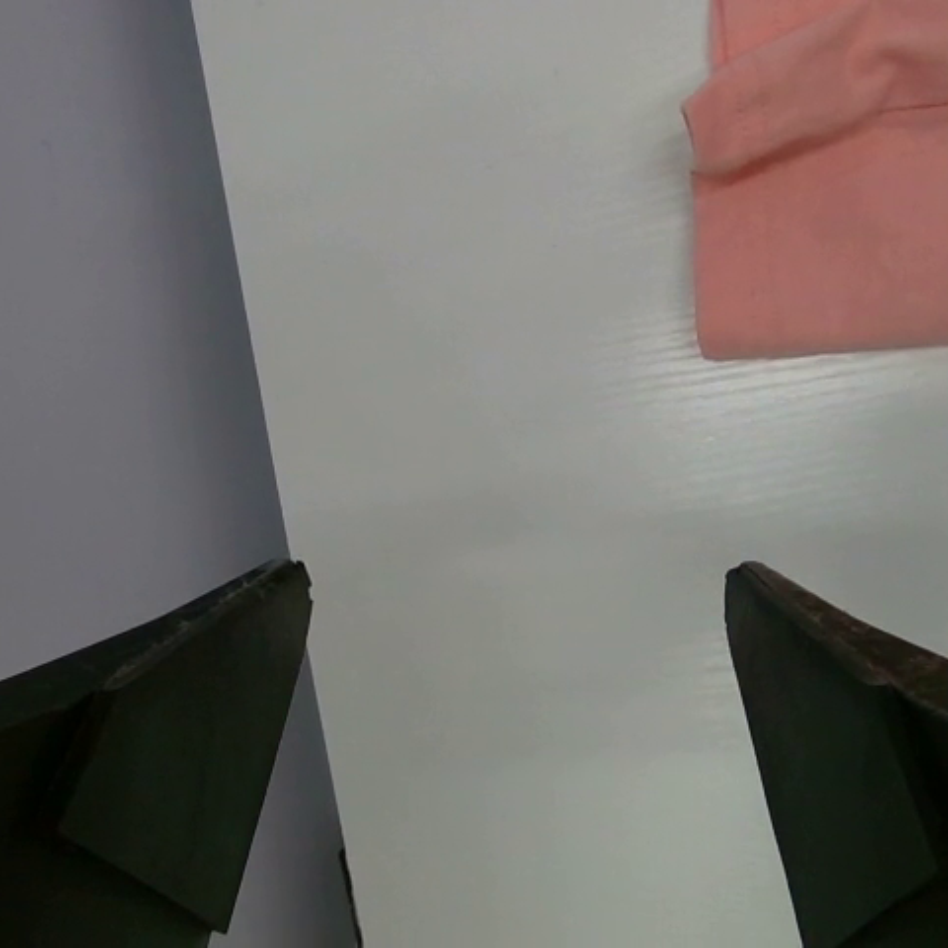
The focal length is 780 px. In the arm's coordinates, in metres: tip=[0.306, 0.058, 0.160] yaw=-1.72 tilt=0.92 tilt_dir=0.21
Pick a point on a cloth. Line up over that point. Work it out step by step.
Cloth: pixel (927, 172)
Spot straight below the gripper: (696, 507)
Error right in the image: about 0.076 m
Error up in the image: about 0.108 m
Image right, in the arm's axes = (cos(yaw), sin(yaw)) = (cos(-1.72), sin(-1.72)) = (-0.149, -0.989)
Image up, in the arm's axes = (-sin(yaw), cos(yaw)) = (0.989, -0.149)
Move = error right * image right + error up * image up = 0.076 * (-0.149, -0.989) + 0.108 * (0.989, -0.149) = (0.095, -0.091) m
Target = tip + move = (0.306, 0.058) + (0.095, -0.091) = (0.401, -0.033) m
Distance to move = sqrt(0.095^2 + (-0.091)^2) = 0.132 m
Lined up before the move (within 0.02 m)? 0.132 >= 0.02, so no
